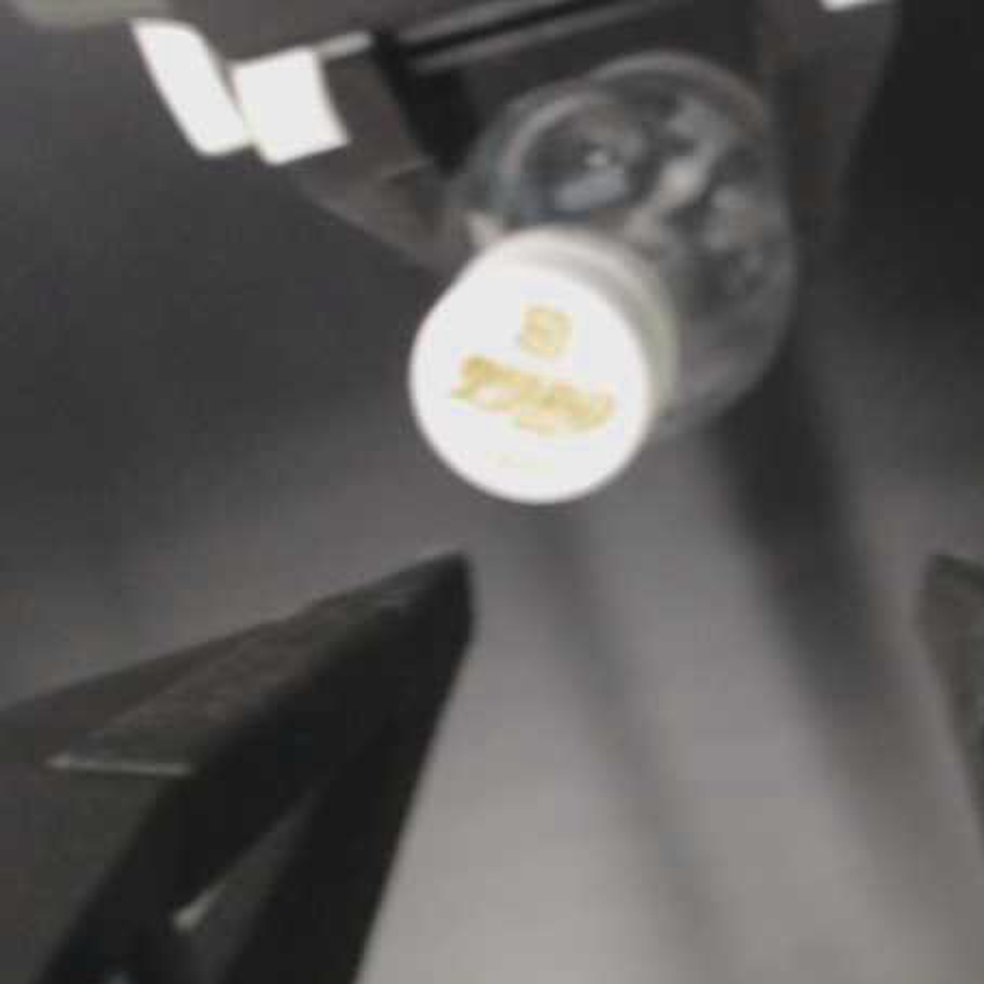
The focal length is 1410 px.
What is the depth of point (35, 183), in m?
0.387
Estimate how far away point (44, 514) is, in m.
0.423
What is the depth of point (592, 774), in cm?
43.8
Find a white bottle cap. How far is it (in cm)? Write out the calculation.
Position in the image: (542, 373)
Endpoints: (474, 482), (617, 244)
Size in the image = sqrt((617 - 474)^2 + (482 - 244)^2) = 278 px
Physical size ≈ 3.8 cm
Distance = focal length * physical size / size in the image = 1410 * 3.8 / 278 = 19.3 cm
